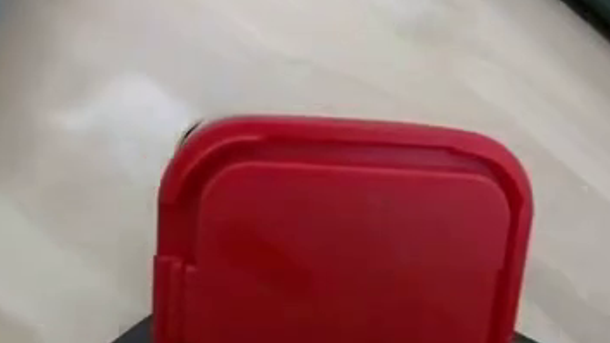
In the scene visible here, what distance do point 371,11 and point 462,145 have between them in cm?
23.5

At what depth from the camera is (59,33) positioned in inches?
10.81

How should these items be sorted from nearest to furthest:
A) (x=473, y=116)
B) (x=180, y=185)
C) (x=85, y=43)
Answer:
(x=180, y=185) → (x=85, y=43) → (x=473, y=116)

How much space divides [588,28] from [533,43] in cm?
2.9

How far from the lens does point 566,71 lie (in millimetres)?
304

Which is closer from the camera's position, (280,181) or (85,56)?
(280,181)

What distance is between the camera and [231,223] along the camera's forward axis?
0.07 metres

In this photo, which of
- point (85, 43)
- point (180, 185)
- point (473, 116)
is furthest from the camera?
point (473, 116)

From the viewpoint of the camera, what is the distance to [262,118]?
0.224ft

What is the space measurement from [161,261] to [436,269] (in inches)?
1.34

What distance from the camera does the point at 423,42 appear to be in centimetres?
29.5

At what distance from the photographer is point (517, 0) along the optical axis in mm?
300

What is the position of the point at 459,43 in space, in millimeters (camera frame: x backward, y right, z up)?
(-297, 77, 64)

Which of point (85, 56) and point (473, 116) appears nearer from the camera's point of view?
point (85, 56)

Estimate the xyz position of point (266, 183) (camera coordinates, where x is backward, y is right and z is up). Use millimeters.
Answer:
(-66, -5, -2)

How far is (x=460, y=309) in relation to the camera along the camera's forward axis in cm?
7.1

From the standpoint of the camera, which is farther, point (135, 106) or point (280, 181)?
point (135, 106)

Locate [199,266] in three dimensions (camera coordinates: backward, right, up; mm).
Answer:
(-65, -13, -11)

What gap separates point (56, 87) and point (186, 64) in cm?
6.6

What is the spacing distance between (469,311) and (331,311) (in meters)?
0.02

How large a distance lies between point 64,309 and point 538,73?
27.4 cm

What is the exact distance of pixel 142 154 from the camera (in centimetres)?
28.0

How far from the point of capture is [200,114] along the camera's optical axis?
0.930ft
